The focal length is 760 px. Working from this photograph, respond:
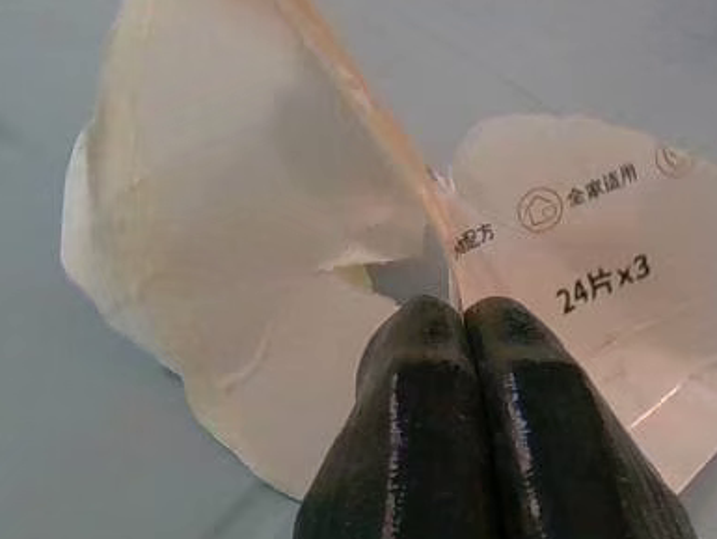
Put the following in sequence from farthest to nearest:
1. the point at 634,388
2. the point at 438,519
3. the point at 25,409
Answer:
the point at 634,388
the point at 25,409
the point at 438,519

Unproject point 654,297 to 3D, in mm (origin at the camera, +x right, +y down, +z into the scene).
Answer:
(55, 5, 138)

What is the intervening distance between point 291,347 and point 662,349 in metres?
0.071

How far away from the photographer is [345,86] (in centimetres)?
11.5

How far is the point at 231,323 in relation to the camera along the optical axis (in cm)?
11.6

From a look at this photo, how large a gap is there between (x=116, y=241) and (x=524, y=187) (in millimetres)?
71

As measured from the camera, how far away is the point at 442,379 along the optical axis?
64mm

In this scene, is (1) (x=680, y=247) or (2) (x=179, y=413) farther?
(1) (x=680, y=247)

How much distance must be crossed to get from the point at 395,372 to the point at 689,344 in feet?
0.314

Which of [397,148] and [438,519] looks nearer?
[438,519]

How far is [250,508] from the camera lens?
0.330 feet

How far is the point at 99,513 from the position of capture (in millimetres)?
93

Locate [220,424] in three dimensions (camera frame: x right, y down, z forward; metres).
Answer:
(-0.019, 0.022, 0.107)

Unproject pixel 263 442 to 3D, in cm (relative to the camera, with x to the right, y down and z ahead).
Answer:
(-1.3, 2.4, 10.6)

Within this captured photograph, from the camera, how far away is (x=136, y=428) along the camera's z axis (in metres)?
0.103

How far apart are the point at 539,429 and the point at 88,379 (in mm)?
69

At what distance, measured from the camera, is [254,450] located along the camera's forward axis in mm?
105

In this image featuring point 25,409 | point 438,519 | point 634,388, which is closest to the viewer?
point 438,519

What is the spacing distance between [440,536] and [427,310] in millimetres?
34

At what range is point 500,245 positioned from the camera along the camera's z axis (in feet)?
0.443

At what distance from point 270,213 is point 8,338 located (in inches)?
1.62

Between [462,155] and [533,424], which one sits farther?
[462,155]

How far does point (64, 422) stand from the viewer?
0.326 feet
